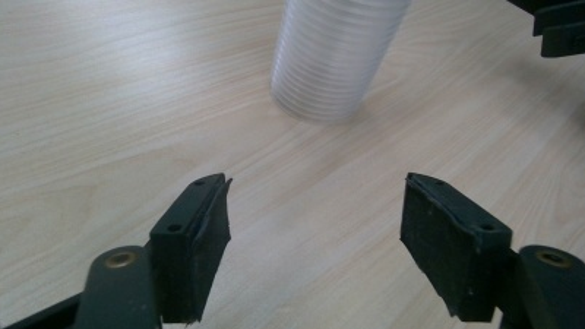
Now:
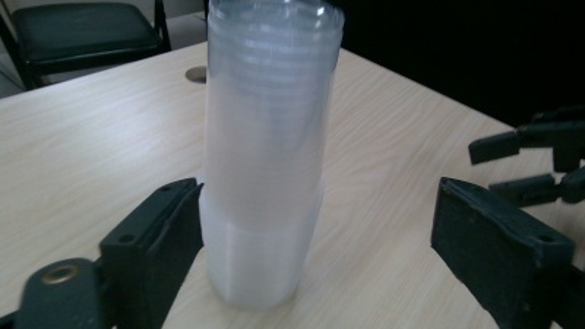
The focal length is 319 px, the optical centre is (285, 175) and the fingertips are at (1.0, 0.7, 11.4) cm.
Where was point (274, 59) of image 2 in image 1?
out of view
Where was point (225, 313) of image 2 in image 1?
[286, 119]
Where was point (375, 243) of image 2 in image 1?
[433, 99]
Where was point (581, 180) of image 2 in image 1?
out of view
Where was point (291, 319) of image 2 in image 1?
[349, 136]
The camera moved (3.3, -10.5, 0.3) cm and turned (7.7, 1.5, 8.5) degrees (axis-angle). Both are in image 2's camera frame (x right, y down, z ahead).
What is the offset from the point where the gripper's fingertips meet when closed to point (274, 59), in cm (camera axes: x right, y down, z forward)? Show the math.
In image 1: out of view, so can't triangulate
Depth ≈ 11.1 cm
Right of the camera = (x − centre x) × depth ÷ focal length = (274 − 285) × 11.1 ÷ 319 = -0.4 cm
Down from the camera = (y − centre y) × depth ÷ focal length = (59 − 175) × 11.1 ÷ 319 = -4.0 cm
Offset = (right, down, depth) − fingertips = (-0.4, -4.0, 11.1) − (1.0, 0.7, 11.4) = (-1.4, -4.7, -0.3) cm
Between the fingers? no
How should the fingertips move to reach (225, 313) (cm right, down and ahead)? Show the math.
In image 1: (286, 119)
Lens distortion: small
With the camera's turn undone = (286, 119) rotated by (-7.7, -1.5, -8.5) degrees = (273, 163)
Shift in y = 163 − 313 = -150 px
Pixels from centre = 163 − 175 = -12 px
Depth = (focal length × move down − pixels from centre × move ahead) ÷ shift = (319 × (-10.5) − (-12) × 0.3) ÷ (-150) = (-3349.5 − (-3.6)) ÷ (-150) = -3345.9 ÷ (-150) = 22.3 cm
Right of the camera = (x − centre x) × depth ÷ focal length = (225 − 285) × 22.3 ÷ 319 = -4.2 cm
Down from the camera = (y − centre y) × depth ÷ focal length = (313 − 175) × 22.3 ÷ 319 = 9.6 cm
Offset = (right, down, depth) − fingertips = (-4.2, 9.6, 22.3) − (1.0, 0.7, 11.4) = (-5.2, 8.9, 10.9) cm
Between the fingers? no
